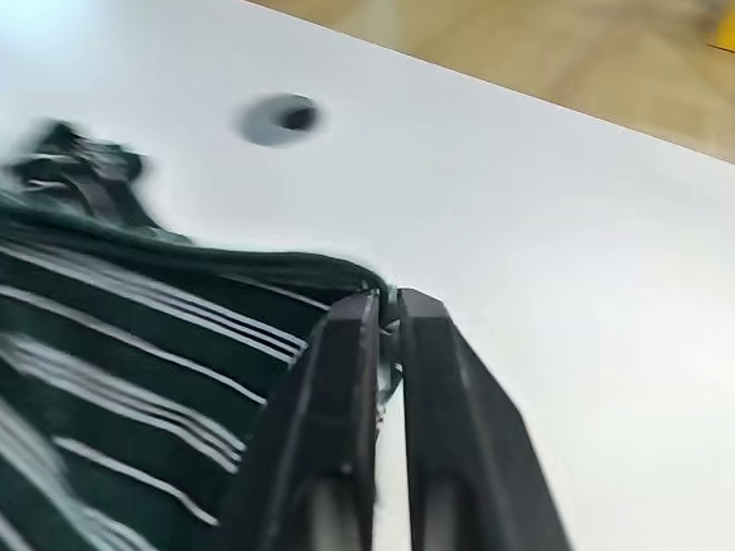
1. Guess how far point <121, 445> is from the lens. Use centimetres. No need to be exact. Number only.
15
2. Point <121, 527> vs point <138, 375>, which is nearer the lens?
point <121, 527>
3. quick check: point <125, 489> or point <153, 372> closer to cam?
point <125, 489>
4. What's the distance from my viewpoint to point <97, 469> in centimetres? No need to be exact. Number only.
15
